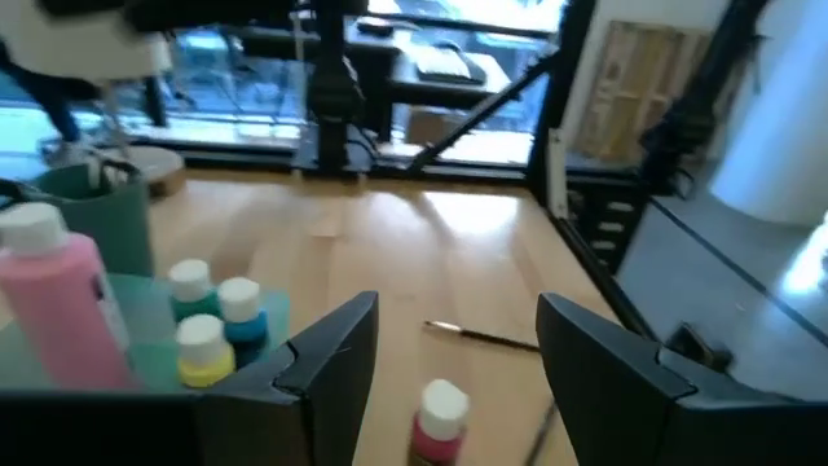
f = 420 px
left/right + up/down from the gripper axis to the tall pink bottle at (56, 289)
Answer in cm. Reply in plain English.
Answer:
You'd move 22.8 cm left and 5.9 cm down.
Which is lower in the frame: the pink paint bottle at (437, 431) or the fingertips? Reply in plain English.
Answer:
In the frame, the pink paint bottle at (437, 431) appears lower than the fingertips.
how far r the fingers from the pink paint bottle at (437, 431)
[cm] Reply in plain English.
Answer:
Around 15.8 cm, I'd say.
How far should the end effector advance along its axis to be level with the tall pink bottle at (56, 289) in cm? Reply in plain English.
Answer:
The tall pink bottle at (56, 289): 12.6 cm.
